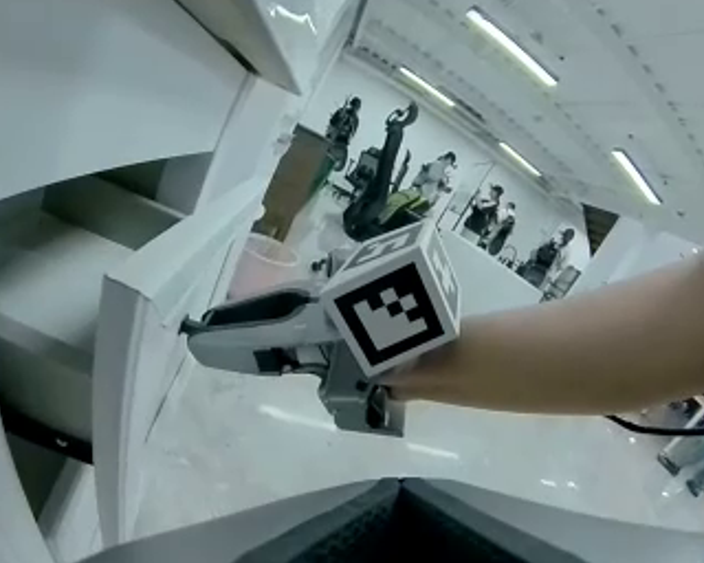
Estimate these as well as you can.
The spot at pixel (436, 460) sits 1053 millimeters from the camera.
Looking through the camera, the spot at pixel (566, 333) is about 188 millimeters away.
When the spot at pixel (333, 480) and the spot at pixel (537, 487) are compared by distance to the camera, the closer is the spot at pixel (333, 480).
